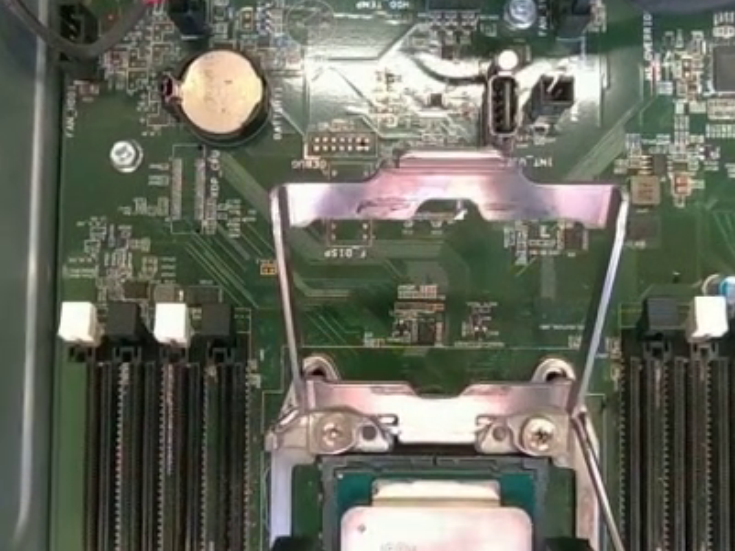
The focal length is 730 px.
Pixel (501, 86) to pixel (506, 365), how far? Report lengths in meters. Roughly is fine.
Close to 0.06 m.

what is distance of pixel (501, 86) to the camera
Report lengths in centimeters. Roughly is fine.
16 cm or so.

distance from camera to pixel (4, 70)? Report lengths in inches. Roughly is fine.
Its depth is about 6 in.

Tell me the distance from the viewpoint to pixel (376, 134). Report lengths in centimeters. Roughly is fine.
I'd say 17 cm.

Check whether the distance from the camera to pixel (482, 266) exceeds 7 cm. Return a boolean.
true

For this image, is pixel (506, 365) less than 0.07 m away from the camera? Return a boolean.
false

